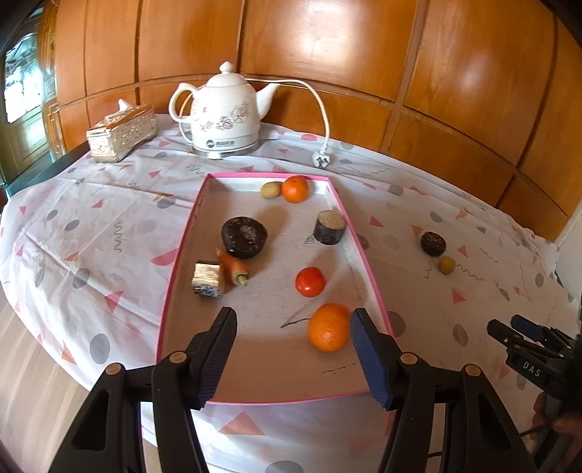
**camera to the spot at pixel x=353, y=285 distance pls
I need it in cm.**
24.0cm

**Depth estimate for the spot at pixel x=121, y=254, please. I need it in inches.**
9.2in

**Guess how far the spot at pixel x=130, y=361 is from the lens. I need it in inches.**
5.8in

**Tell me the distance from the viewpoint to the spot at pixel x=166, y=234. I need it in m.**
0.267m

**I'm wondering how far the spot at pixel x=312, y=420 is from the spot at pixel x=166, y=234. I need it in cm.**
26.1cm

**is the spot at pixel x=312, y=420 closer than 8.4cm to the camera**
no

